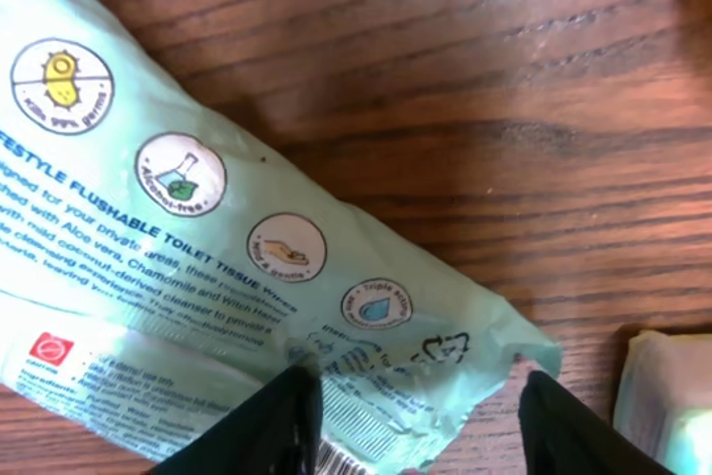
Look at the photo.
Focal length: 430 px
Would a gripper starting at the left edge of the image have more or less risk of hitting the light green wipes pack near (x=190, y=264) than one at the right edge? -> more
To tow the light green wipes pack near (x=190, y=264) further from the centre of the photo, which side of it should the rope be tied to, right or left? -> left
